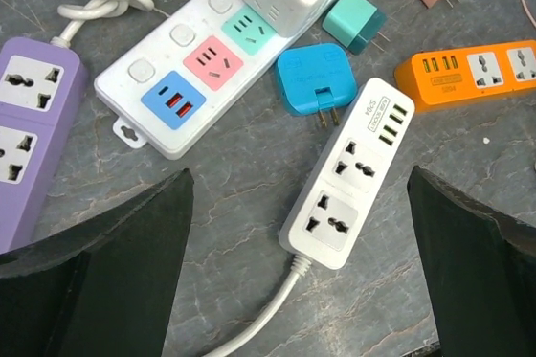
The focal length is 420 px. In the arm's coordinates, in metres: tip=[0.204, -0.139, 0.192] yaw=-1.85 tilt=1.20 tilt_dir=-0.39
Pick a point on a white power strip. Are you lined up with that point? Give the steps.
White power strip: at (146, 84)
Where the gripper would land if it went straight down: (239, 221)
Offset right in the image: about -0.074 m
Offset up in the image: about 0.092 m
Image right, in the arm's axes = (cos(yaw), sin(yaw)) = (cos(-1.85), sin(-1.85)) = (-0.276, -0.961)
Image up, in the arm's axes = (-sin(yaw), cos(yaw)) = (0.961, -0.276)
Move = offset right * image right + offset up * image up = -0.074 * (-0.276, -0.961) + 0.092 * (0.961, -0.276) = (0.109, 0.046) m
New position = tip + move = (0.204, -0.139) + (0.109, 0.046) = (0.313, -0.093) m
Length of the move = sqrt(0.109^2 + 0.046^2) = 0.118 m
Lined up (within 0.02 m)? 0.118 >= 0.02, so no
